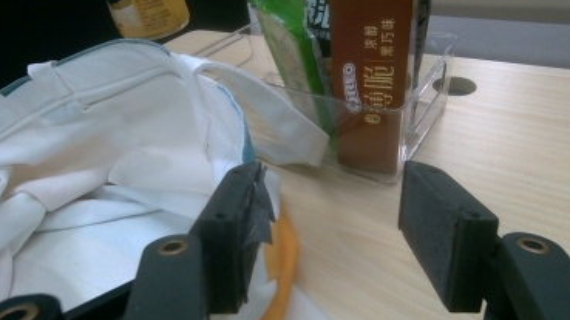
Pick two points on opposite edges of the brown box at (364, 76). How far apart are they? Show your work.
Real size ≈ 5.5 cm
Edges: (332, 76), (410, 76)
Apparent size = 410 − 332 = 78 px
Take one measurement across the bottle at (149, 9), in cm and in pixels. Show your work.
Real size ≈ 5.8 cm
Edges: (110, 9), (187, 9)
Apparent size = 187 − 110 = 77 px
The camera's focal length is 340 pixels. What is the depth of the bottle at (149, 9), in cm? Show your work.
Distance from the camera = focal length × real size ÷ apparent size = 340 × 5.8 ÷ 77 = 25.6 cm
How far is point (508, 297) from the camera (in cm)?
6.3
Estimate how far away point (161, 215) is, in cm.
29.4
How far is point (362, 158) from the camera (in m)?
0.294
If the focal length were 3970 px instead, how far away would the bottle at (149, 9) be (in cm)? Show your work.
Distance from the camera = focal length × real size ÷ apparent size = 3970 × 5.8 ÷ 77 = 299.0 cm
